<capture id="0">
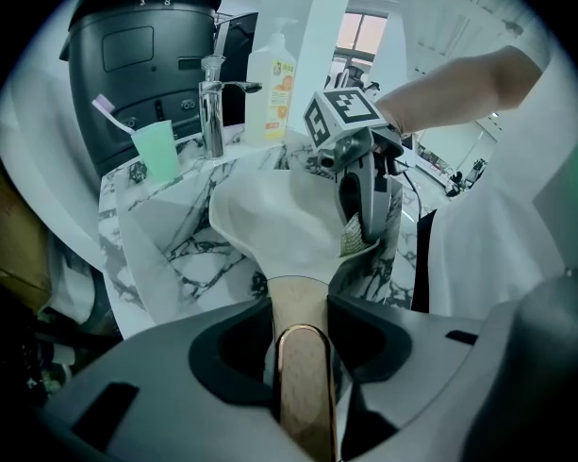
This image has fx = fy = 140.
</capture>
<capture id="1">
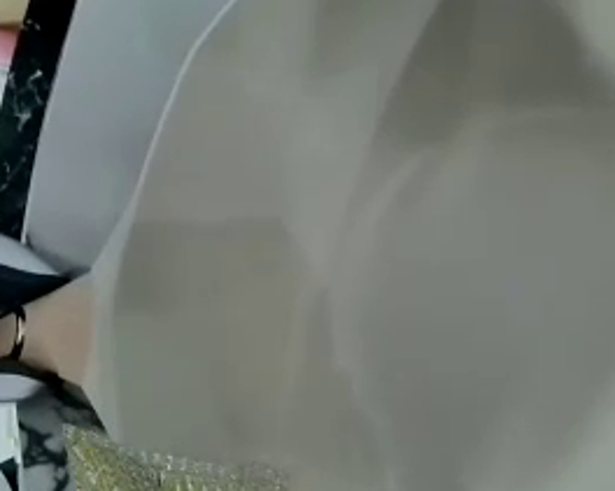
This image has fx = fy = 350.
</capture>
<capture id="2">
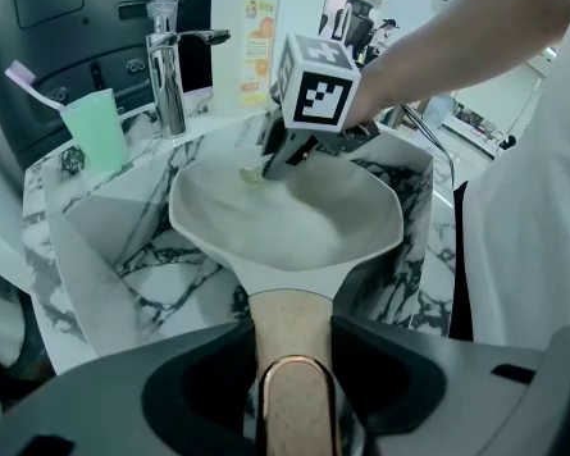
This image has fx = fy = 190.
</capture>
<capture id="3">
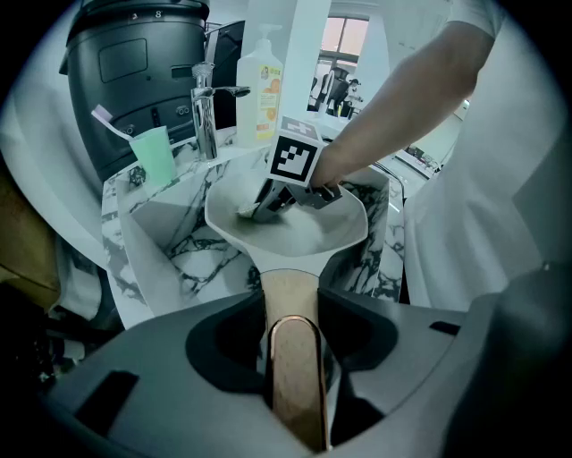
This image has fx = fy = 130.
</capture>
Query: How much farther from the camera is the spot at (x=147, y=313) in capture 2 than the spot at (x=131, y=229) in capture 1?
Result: 8.9 centimeters.
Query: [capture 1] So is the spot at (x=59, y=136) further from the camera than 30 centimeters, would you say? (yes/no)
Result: No.
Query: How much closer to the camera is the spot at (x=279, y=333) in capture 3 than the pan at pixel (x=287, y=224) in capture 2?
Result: 24.7 centimeters.
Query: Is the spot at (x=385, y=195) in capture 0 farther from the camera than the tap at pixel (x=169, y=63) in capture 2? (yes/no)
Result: No.
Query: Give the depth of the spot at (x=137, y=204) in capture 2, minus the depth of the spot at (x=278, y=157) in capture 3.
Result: 7.8 centimeters.
